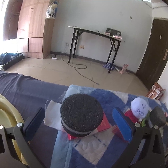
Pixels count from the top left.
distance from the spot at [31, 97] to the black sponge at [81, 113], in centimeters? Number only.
16.3
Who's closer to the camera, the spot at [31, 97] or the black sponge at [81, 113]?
black sponge at [81, 113]
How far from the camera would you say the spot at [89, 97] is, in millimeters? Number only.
136
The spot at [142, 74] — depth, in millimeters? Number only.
1794
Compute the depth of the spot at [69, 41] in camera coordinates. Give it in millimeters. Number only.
1688
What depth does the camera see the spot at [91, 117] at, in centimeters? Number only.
10.9
